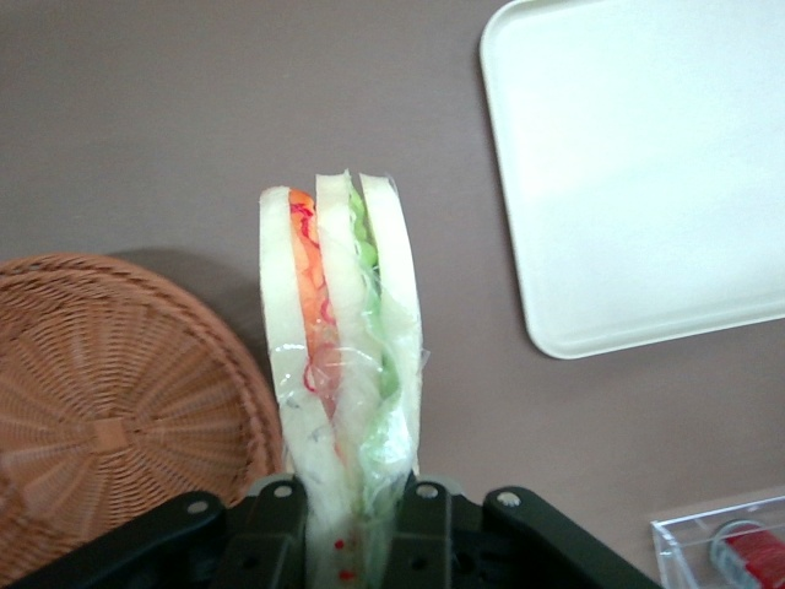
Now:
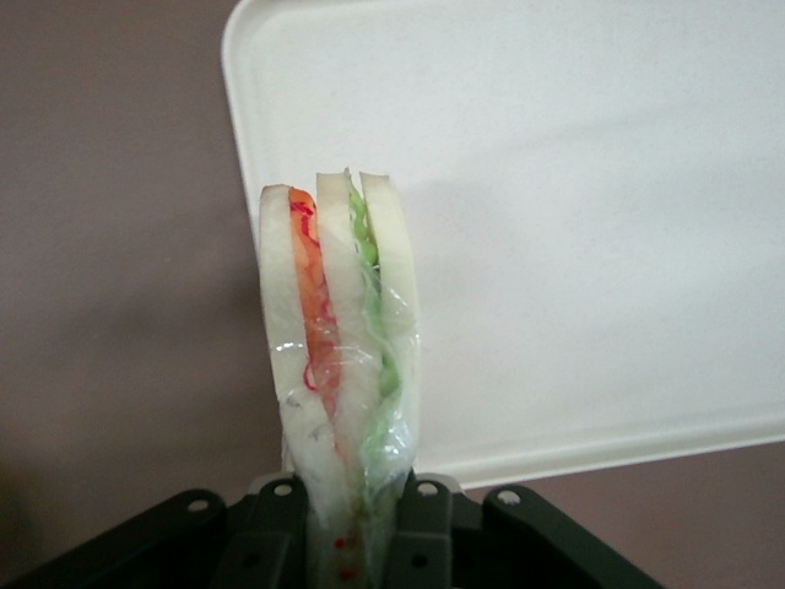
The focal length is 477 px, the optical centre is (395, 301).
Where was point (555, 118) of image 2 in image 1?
[702, 69]
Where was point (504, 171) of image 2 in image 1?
[666, 109]
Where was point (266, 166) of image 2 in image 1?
[504, 119]
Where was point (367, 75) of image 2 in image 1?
[570, 52]
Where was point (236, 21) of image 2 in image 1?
[487, 25]
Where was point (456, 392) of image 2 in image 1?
[637, 272]
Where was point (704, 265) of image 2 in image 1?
out of view
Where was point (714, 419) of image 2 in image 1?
out of view
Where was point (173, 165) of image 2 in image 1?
[440, 123]
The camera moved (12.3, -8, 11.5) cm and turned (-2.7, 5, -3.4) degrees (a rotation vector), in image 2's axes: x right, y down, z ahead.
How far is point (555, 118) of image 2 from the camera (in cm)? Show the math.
Same point in image 1: (702, 69)
Lens distortion: small
Corrected for the turn = (702, 69) rotated by (2.7, -5, 3.4) degrees = (665, 71)
Parallax in x = 665 - 555 = 110 px
Pixels from centre = 665 - 395 = 270 px
Depth = (focal length * move right - pixels from centre * move ahead) / parallax = (477 * 12.3 - 270 * 11.5) / 110 = (5867.1 - 3105) / 110 = 2762.1 / 110 = 25.1 cm
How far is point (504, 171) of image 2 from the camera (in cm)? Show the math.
Same point in image 1: (666, 109)
Lens distortion: small
Corrected for the turn = (666, 109) rotated by (2.7, -5, 3.4) degrees = (629, 107)
Parallax in x = 629 - 504 = 125 px
Pixels from centre = 629 - 395 = 234 px
Depth = (focal length * move right - pixels from centre * move ahead) / parallax = (477 * 12.3 - 234 * 11.5) / 125 = (5867.1 - 2691) / 125 = 3176.1 / 125 = 25.4 cm
